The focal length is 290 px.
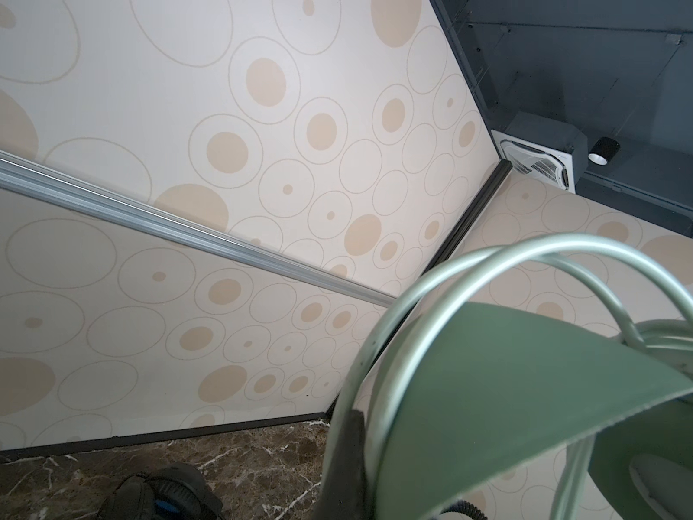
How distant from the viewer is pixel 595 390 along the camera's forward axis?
6.1 cm

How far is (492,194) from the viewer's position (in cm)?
83.6

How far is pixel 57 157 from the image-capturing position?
0.372 metres

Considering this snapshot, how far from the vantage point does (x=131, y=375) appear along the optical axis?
1.868 feet

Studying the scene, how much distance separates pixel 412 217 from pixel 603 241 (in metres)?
0.674

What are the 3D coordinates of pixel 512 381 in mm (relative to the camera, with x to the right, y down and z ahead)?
(40, 27, 66)

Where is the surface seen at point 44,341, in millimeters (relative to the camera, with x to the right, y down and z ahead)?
(-444, 113, 468)

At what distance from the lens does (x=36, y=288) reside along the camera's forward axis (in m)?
0.430

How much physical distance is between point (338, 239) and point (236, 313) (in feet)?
0.837

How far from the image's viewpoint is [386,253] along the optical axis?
766 millimetres

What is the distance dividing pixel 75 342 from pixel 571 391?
0.646 metres

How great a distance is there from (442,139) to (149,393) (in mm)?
800

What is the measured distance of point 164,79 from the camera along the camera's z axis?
0.383 m

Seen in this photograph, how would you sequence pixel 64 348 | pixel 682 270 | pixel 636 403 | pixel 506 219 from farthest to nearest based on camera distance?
pixel 506 219
pixel 682 270
pixel 64 348
pixel 636 403

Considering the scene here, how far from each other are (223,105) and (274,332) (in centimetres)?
46.0

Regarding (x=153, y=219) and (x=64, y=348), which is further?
(x=64, y=348)

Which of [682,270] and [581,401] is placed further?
[682,270]

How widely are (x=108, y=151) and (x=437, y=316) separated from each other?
0.473 meters

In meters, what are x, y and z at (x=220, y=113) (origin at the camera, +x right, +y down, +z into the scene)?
(-0.177, -0.195, 0.429)

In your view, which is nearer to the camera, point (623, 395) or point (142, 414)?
point (623, 395)

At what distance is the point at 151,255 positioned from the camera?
1.582 feet

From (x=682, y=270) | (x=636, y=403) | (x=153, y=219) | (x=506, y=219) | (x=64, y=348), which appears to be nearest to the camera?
(x=636, y=403)

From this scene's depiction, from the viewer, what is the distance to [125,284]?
19.11 inches
